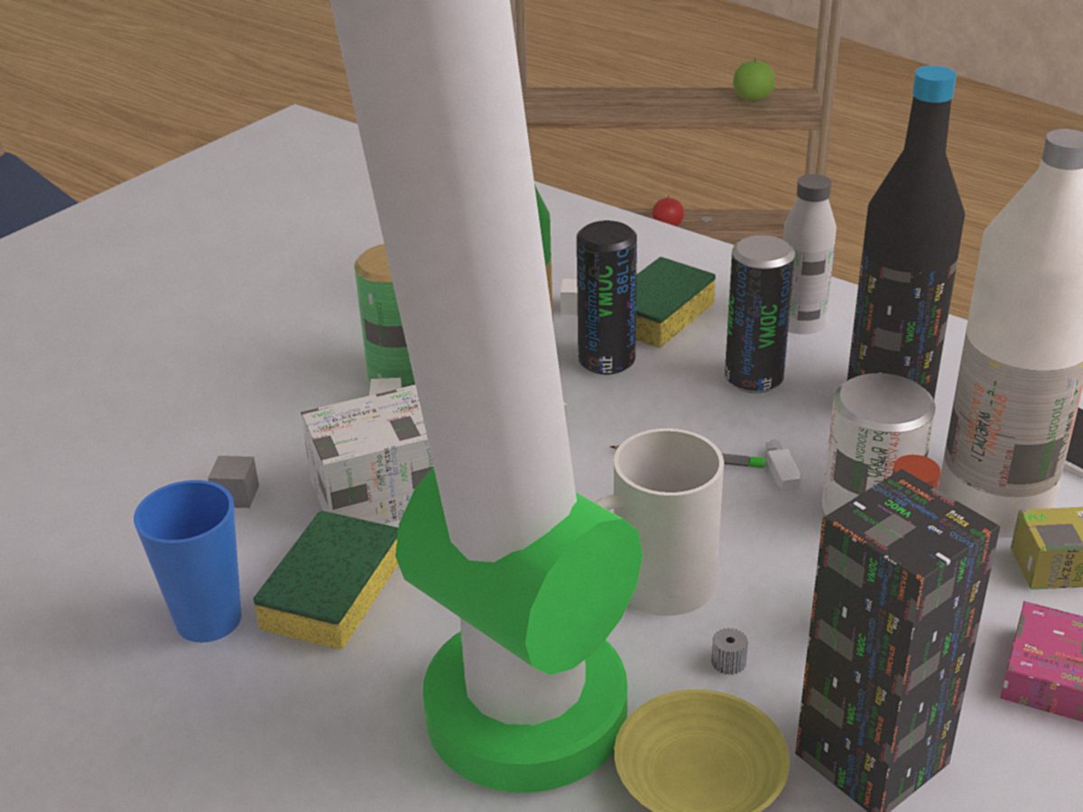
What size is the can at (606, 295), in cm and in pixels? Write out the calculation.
True size: about 13.9 cm
Edge pixels: (606, 220), (606, 373)
Size in the image = 373 - 220 = 153 px
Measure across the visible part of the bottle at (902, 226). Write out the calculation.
True size: about 7.4 cm
Edge pixels: (866, 221), (960, 236)
Size in the image = sqrt((960 - 866)^2 + (236 - 221)^2) = 95 px
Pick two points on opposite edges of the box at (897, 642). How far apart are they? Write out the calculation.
True size: about 9.8 cm
Edge pixels: (810, 624), (971, 658)
Size in the image = sqrt((971 - 810)^2 + (658 - 624)^2) = 165 px
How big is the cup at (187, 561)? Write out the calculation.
True size: about 11.5 cm
Edge pixels: (181, 481), (193, 640)
Size in the image = sqrt((193 - 181)^2 + (640 - 481)^2) = 159 px
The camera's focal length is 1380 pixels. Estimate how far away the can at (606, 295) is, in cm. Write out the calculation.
Distance from the camera = focal length * true size / size in the image = 1380 * 13.9 / 153 = 125.4 cm
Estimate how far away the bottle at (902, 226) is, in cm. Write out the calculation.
Distance from the camera = focal length * true size / size in the image = 1380 * 7.4 / 95 = 107.5 cm
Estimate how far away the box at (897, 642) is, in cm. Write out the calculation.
Distance from the camera = focal length * true size / size in the image = 1380 * 9.8 / 165 = 82.0 cm
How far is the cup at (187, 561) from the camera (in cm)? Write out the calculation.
Distance from the camera = focal length * true size / size in the image = 1380 * 11.5 / 159 = 99.8 cm
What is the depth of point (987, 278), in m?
0.967
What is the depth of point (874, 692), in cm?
80.5
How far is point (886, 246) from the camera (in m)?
1.097
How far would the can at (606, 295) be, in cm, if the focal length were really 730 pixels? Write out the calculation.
Distance from the camera = focal length * true size / size in the image = 730 * 13.9 / 153 = 66.3 cm
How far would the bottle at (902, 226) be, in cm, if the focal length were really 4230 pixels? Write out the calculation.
Distance from the camera = focal length * true size / size in the image = 4230 * 7.4 / 95 = 329.5 cm
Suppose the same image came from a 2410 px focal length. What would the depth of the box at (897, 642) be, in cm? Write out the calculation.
Distance from the camera = focal length * true size / size in the image = 2410 * 9.8 / 165 = 143.1 cm
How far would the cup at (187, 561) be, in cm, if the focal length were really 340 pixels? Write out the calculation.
Distance from the camera = focal length * true size / size in the image = 340 * 11.5 / 159 = 24.6 cm
